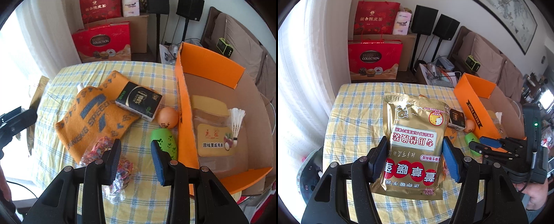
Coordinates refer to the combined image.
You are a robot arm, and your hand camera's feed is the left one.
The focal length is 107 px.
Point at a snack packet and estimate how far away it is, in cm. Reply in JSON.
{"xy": [214, 141], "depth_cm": 11.2}
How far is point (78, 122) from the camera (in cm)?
18.1
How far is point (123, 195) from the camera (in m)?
0.14
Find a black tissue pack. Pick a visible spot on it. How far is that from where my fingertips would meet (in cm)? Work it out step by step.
Where the fingertips would meet: pixel (136, 144), depth ≈ 12.9 cm
Black tissue pack: pixel (139, 102), depth ≈ 17.8 cm
Ahead = object depth - fingertip depth = 17.8 - 12.9 = 4.9 cm
Right of the fingertips ≈ 0.7 cm
Down from the fingertips ≈ -5.8 cm
Straight-line distance = sqrt(ahead^2 + right^2 + down^2) = sqrt(4.9^2 + 0.7^2 + (-5.8)^2) = 7.6 cm
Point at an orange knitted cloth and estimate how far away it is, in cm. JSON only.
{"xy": [96, 117], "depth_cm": 17.8}
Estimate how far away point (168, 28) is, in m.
0.65
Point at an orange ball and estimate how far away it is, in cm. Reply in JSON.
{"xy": [168, 118], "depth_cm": 16.5}
